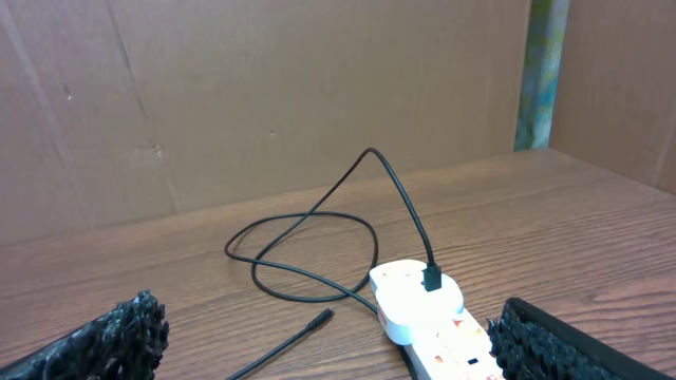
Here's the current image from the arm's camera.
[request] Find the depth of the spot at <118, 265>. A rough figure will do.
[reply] ~0.47 m
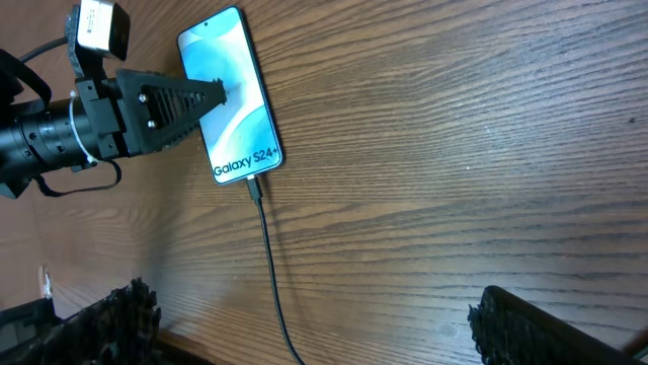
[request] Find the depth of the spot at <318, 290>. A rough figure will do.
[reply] ~0.30 m
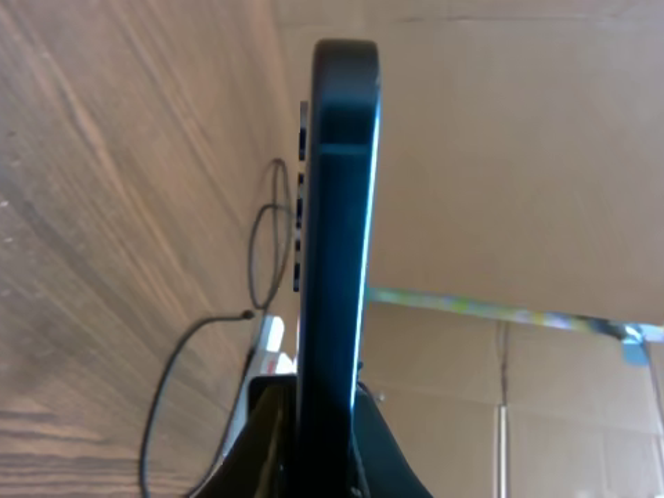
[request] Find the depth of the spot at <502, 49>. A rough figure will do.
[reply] ~0.59 m
